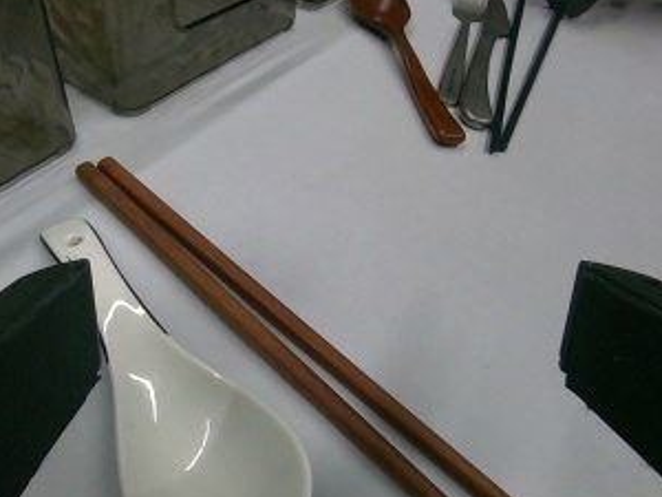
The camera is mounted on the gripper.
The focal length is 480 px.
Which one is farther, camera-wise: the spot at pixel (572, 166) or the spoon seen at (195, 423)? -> the spot at pixel (572, 166)
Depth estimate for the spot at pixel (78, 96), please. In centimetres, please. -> 22.3 centimetres
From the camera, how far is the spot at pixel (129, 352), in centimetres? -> 13.5 centimetres
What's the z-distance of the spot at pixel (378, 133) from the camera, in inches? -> 9.7 inches
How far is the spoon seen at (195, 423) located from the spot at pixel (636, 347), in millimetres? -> 108 millimetres
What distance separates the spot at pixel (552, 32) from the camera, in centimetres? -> 36.8 centimetres
